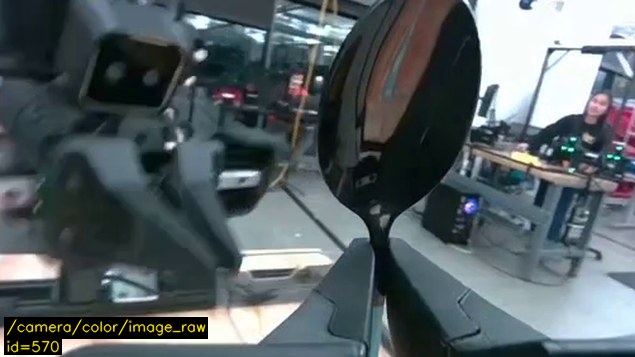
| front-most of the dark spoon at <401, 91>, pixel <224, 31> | the dark spoon at <401, 91> |
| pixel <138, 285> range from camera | 0.56 m |
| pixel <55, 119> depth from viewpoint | 0.20 m |
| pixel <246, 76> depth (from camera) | 4.25 m |
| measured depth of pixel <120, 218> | 0.18 m |
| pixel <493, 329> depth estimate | 0.06 m |
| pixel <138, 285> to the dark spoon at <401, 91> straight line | 0.55 m |
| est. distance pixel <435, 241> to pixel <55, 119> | 3.58 m |
